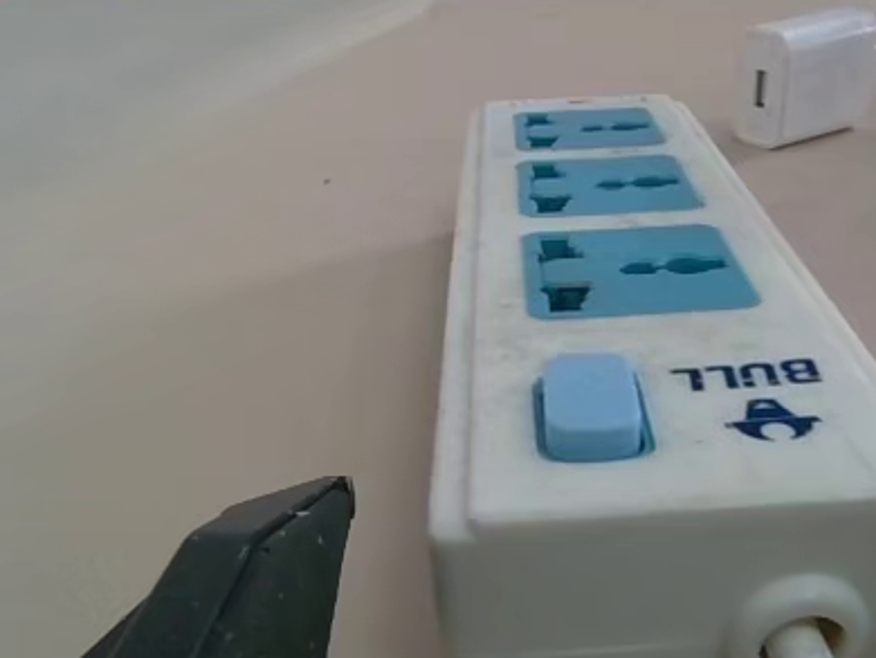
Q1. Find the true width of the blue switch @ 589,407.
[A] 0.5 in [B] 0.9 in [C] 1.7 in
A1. A

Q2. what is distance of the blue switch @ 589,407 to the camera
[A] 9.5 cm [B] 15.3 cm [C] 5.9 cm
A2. A

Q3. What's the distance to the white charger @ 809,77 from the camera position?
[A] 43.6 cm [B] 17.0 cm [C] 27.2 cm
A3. C

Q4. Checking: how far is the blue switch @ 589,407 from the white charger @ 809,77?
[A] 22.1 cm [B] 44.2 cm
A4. A

